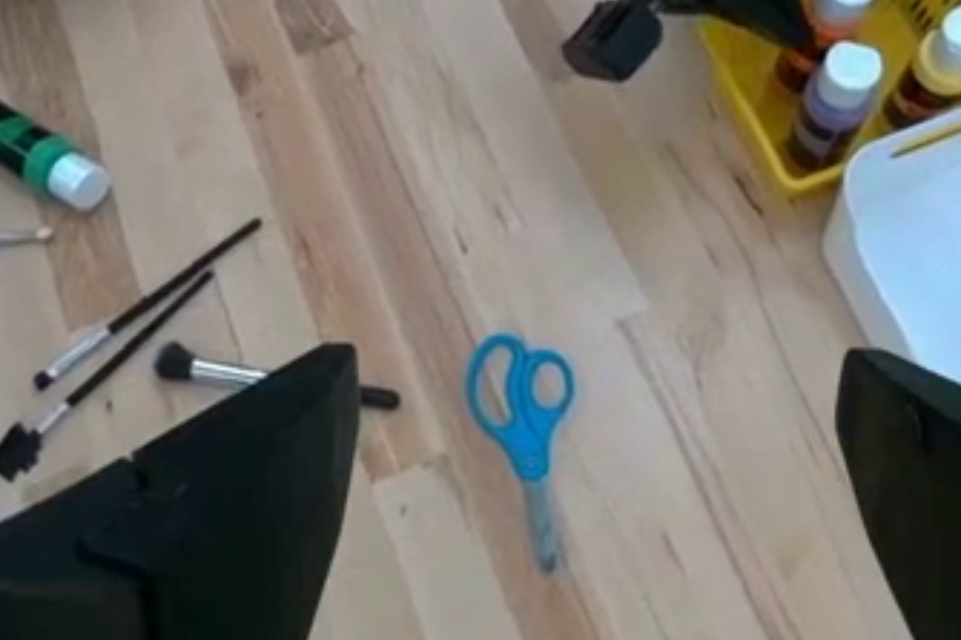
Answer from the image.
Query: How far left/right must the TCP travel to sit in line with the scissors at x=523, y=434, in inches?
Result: Left 0.3 inches.
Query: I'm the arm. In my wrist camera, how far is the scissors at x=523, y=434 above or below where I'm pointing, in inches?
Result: Down 8.6 inches.
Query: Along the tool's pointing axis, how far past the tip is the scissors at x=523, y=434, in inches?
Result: Approximately 12.7 inches.
